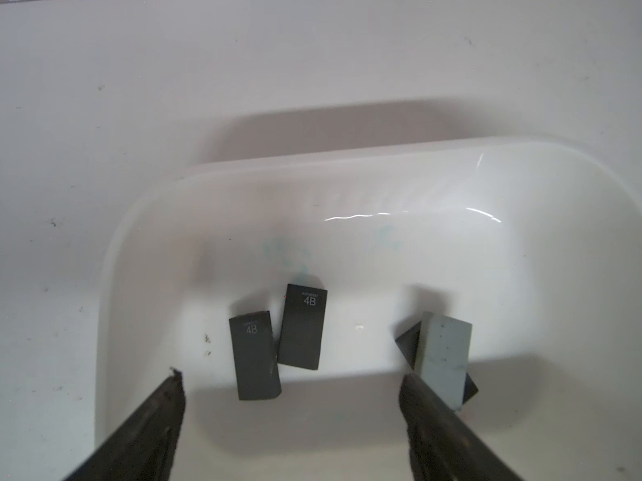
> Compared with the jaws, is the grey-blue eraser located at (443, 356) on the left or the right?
right
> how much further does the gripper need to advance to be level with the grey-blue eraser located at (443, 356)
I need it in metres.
0.043
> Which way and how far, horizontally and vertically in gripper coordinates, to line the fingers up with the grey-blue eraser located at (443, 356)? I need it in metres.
right by 0.086 / down by 0.037
